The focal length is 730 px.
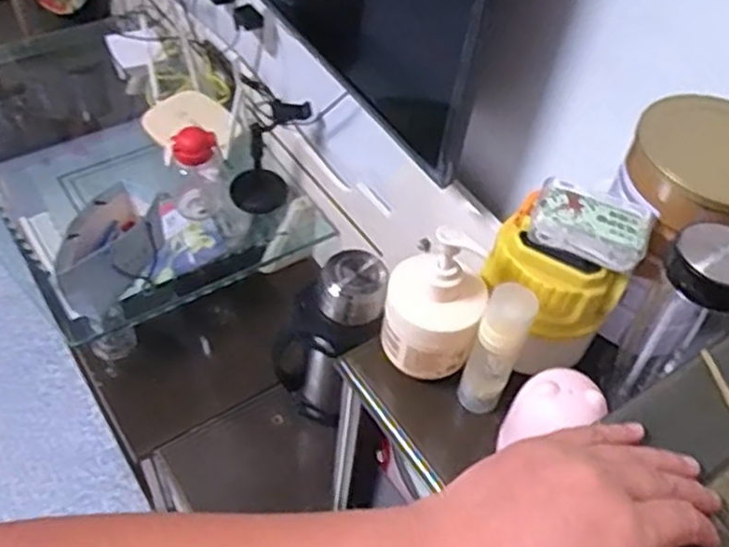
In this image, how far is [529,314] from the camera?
1.700 ft

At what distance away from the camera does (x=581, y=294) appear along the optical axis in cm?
54.6

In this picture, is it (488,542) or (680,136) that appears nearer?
(488,542)

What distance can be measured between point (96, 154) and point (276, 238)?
2.056 feet

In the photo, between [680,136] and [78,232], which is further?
[78,232]

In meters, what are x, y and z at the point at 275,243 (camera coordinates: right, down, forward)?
(-0.168, -0.056, 1.362)

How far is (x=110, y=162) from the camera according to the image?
67.96 inches

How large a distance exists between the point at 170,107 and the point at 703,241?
1298mm

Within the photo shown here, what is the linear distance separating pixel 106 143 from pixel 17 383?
0.591m

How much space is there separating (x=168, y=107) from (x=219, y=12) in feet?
0.834

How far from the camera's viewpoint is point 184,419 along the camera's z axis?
4.709ft

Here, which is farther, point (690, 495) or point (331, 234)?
point (331, 234)

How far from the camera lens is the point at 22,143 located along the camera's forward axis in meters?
1.738

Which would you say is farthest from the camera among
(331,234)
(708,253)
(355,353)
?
(331,234)

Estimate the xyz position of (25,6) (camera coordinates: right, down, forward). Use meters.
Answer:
(-0.927, -0.731, 1.979)

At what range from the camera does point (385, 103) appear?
148.2 centimetres

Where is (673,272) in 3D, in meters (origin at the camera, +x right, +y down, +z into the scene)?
(0.213, -0.001, 0.502)

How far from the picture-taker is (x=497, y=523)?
1.111ft

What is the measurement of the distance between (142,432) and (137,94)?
832 mm

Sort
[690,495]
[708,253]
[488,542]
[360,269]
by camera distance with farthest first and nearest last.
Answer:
[360,269] > [708,253] > [690,495] > [488,542]

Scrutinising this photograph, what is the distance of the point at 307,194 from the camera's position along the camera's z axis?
146.7cm

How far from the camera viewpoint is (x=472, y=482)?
0.369m

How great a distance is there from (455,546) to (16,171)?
1649mm
